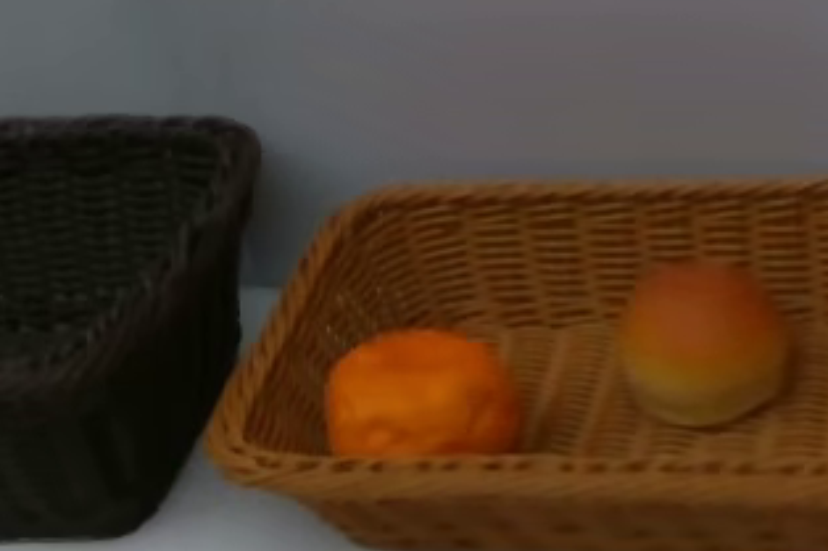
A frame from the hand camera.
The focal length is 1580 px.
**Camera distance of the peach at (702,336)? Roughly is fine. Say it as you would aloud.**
sixty centimetres

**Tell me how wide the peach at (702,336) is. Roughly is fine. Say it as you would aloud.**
seven centimetres

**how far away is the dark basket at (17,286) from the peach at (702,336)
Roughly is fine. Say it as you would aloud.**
thirty-four centimetres

